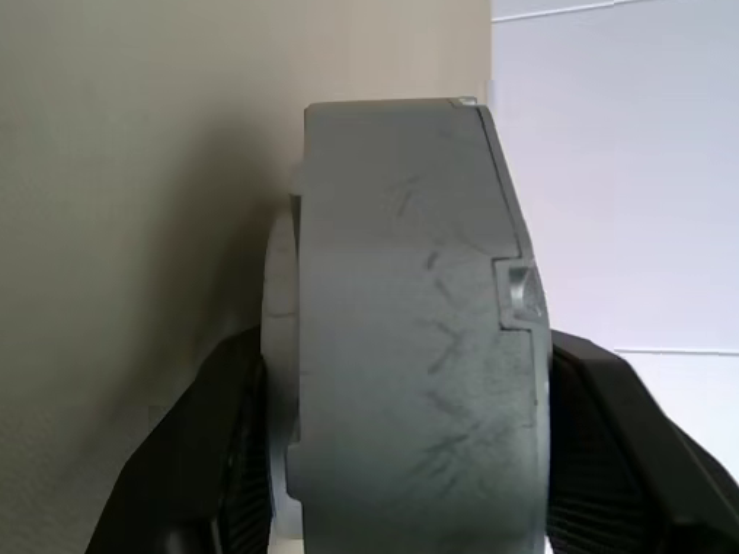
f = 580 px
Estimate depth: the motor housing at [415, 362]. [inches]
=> 2.7 in or so.
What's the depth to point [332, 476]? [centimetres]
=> Roughly 6.7 cm.
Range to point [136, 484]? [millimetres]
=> It's about 60 mm away.
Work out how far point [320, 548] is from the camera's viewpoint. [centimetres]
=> The camera is 6.9 cm from point [320, 548].
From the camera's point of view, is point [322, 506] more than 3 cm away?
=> yes
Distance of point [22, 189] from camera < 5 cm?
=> no
